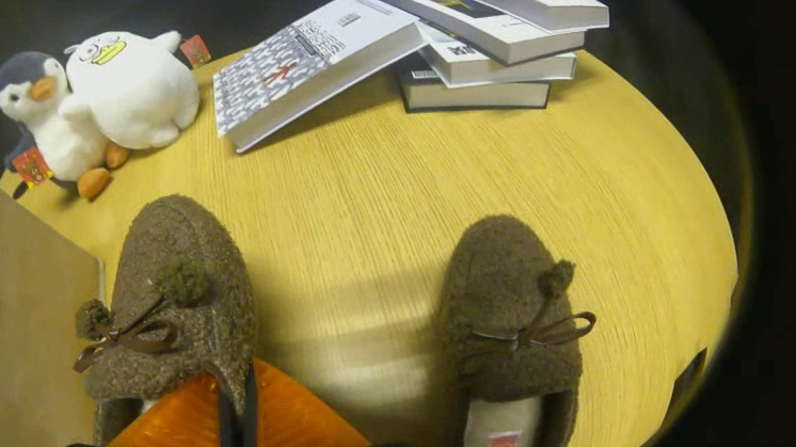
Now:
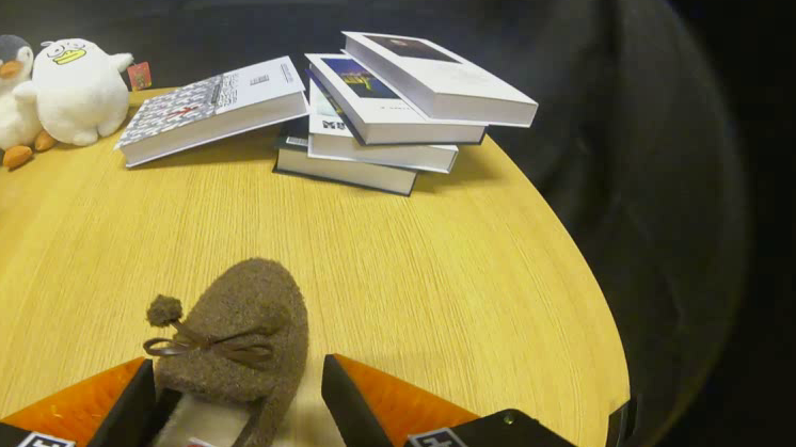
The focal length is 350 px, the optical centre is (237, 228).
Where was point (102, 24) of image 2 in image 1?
[122, 11]
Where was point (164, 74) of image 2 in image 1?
[220, 42]
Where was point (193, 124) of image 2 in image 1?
[308, 82]
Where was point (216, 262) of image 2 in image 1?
[413, 232]
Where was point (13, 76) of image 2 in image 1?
[50, 95]
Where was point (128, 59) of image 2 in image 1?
[175, 37]
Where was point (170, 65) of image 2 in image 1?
[220, 32]
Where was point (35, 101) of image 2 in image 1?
[91, 114]
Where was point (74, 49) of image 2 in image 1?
[109, 44]
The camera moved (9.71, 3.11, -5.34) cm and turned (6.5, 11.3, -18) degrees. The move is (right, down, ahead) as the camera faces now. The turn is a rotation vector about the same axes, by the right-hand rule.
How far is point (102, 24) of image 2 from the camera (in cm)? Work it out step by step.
Same point in image 1: (122, 11)
Lens distortion: too large to triangulate
Estimated depth ≈ 53.2 cm
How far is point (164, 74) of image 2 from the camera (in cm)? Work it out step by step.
Same point in image 1: (220, 42)
Lens distortion: too large to triangulate
Estimated depth ≈ 61.4 cm
